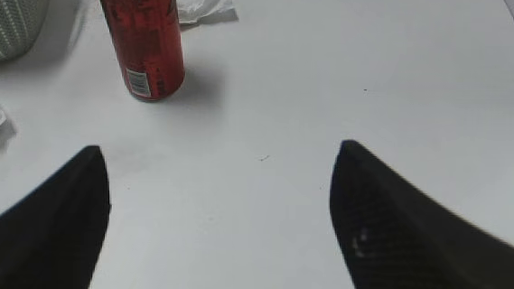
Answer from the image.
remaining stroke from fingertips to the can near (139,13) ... 21.0 cm
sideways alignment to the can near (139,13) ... left 5.5 cm
